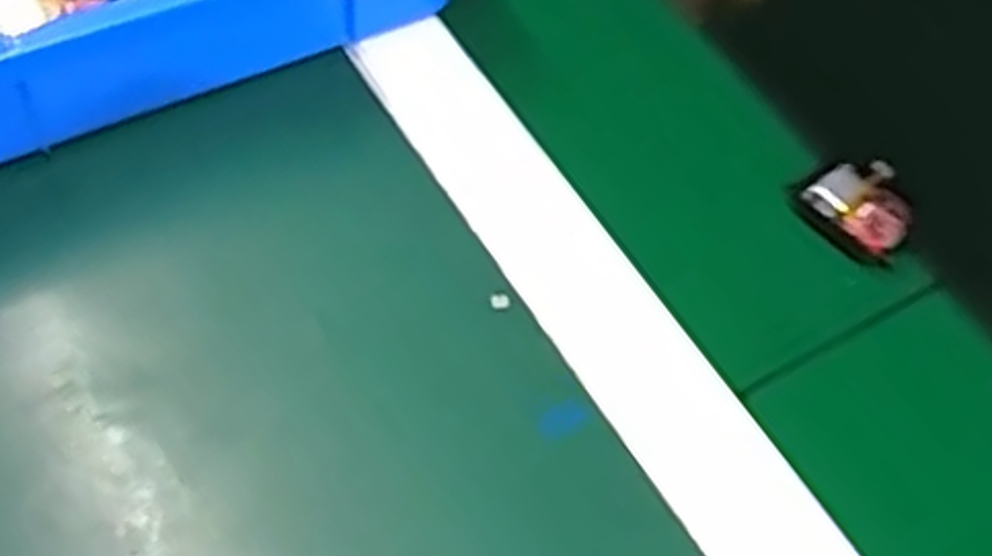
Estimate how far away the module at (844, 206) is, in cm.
45.9
